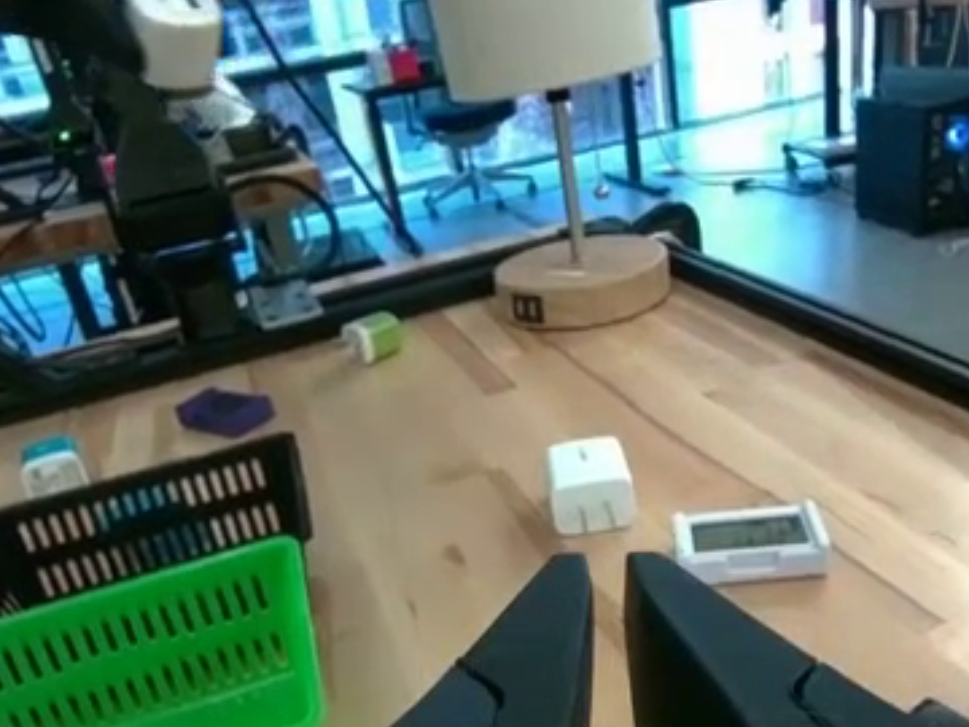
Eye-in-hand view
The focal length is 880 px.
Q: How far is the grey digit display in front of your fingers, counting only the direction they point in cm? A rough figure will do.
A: 24 centimeters
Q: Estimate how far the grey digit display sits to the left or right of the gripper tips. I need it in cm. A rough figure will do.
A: Right 8 centimeters
